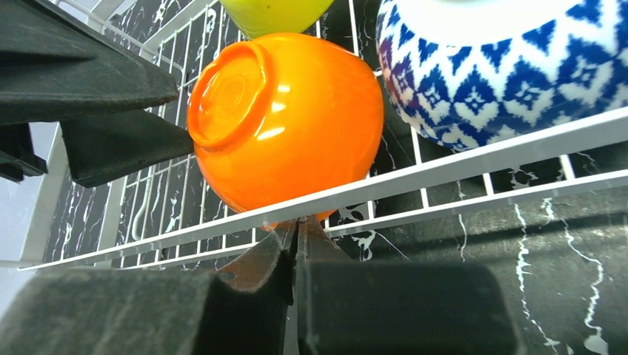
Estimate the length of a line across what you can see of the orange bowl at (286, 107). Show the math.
Physical span ~ 9.4 cm
Edge pixels: (193, 140), (380, 89)
Span in pixels = sqrt((380 - 193)**2 + (140 - 89)**2) = 194 px
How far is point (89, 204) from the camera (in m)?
0.478
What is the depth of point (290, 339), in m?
0.214
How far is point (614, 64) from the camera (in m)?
0.093
